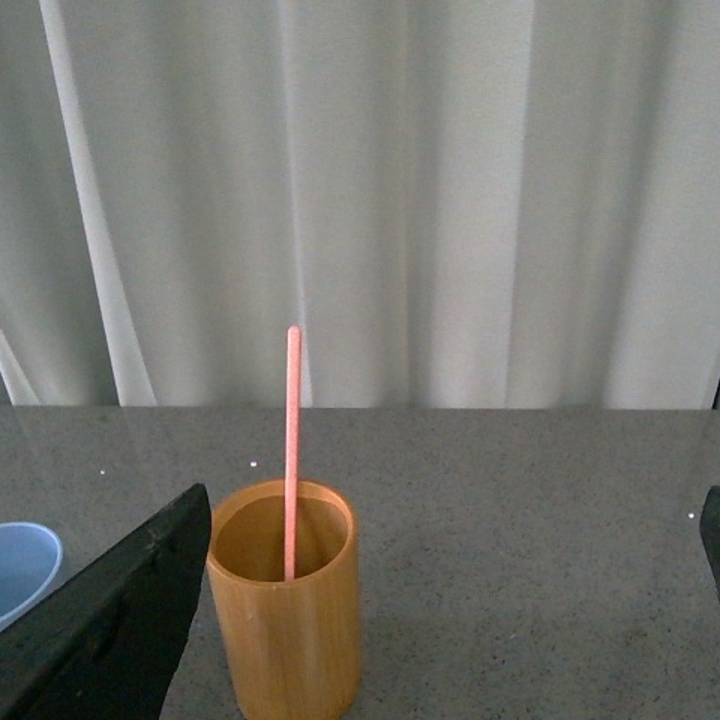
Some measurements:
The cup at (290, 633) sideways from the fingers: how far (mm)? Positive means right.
-61

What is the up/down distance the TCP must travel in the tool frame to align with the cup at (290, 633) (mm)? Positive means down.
200

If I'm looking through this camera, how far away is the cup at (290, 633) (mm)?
304

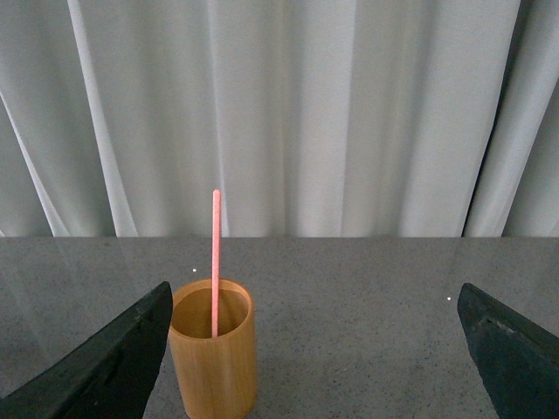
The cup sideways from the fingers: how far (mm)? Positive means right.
-65

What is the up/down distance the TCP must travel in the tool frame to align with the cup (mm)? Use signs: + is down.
197

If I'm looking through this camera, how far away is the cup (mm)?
302

